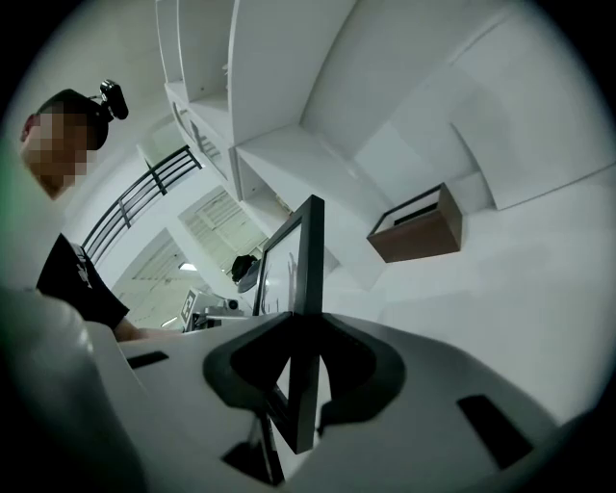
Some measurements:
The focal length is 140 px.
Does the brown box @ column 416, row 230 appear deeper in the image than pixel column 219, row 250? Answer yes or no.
No

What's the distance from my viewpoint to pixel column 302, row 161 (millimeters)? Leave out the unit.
363

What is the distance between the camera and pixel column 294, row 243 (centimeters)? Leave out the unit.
13.5

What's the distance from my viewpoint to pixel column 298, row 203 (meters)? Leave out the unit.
0.332

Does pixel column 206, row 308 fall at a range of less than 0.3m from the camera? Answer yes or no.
Yes

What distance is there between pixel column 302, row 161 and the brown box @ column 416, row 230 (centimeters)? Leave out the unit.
32.3

